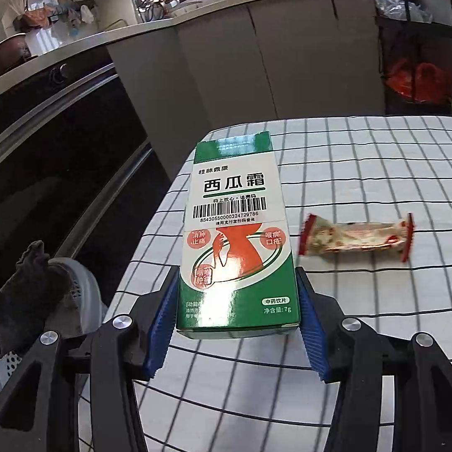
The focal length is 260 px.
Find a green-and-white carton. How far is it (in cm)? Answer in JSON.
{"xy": [238, 289], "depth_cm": 10.3}
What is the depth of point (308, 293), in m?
0.095
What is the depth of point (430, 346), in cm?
5.7
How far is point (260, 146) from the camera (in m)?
0.151
